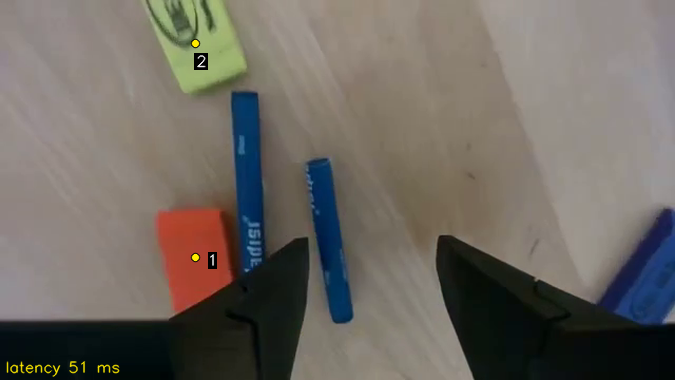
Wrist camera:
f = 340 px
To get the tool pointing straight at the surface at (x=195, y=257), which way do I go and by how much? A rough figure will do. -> left by 57 millimetres, down by 2 millimetres
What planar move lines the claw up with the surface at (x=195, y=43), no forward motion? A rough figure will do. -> left by 52 millimetres, up by 61 millimetres
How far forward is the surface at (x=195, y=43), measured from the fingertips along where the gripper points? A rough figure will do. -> 10 millimetres
